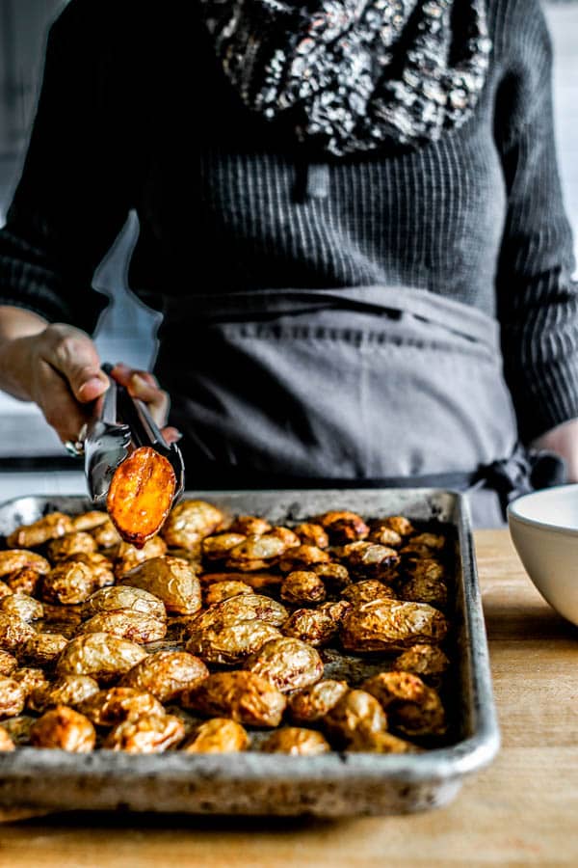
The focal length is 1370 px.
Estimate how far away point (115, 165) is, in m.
1.396
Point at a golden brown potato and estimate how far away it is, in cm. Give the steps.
Pixel: (391, 626)
Edges: (341, 629), (447, 622)
Apparent size = sqrt((447 - 341)^2 + (629 - 622)^2) = 106 px
Real size ≈ 7.0 cm
Depth = focal length * real size / apparent size = 1370 * 7.0 / 106 = 90.5 cm
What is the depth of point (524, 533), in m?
0.935
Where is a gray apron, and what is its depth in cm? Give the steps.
Pixel: (334, 387)
Edges: (158, 375), (511, 401)
Apparent size = sqrt((511 - 158)^2 + (401 - 375)^2) = 354 px
Real size ≈ 33.7 cm
Depth = focal length * real size / apparent size = 1370 * 33.7 / 354 = 130.4 cm
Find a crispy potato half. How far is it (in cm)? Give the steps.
Pixel: (141, 495)
Edges: (132, 544), (150, 447)
Apparent size = sqrt((150 - 132)^2 + (544 - 447)^2) = 99 px
Real size ≈ 7.2 cm
Depth = focal length * real size / apparent size = 1370 * 7.2 / 99 = 99.6 cm
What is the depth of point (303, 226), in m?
1.280
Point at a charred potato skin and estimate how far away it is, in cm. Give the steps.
Pixel: (237, 698)
Edges: (185, 691), (285, 705)
Apparent size = sqrt((285 - 185)^2 + (705 - 691)^2) = 101 px
Real size ≈ 6.1 cm
Depth = focal length * real size / apparent size = 1370 * 6.1 / 101 = 82.7 cm
